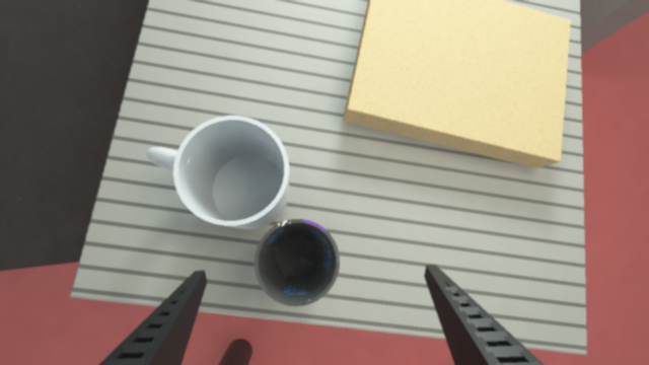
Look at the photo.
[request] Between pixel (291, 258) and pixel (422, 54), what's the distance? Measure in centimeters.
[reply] 24.6 centimeters
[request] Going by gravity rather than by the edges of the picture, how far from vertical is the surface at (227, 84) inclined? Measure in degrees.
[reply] 90°
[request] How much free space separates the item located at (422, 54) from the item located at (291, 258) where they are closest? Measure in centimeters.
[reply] 12.1 centimeters
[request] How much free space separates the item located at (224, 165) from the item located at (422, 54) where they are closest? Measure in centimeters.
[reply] 8.3 centimeters
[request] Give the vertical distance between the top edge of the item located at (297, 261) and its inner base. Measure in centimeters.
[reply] 8.0 centimeters
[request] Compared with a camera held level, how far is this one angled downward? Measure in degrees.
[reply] 78°
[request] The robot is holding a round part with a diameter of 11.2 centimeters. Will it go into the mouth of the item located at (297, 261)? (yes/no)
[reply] no
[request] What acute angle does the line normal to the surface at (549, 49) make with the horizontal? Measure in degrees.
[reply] 90°
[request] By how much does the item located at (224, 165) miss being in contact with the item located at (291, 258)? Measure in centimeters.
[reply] 0.9 centimeters
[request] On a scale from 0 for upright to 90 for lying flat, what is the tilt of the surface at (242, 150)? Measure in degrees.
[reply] 1°
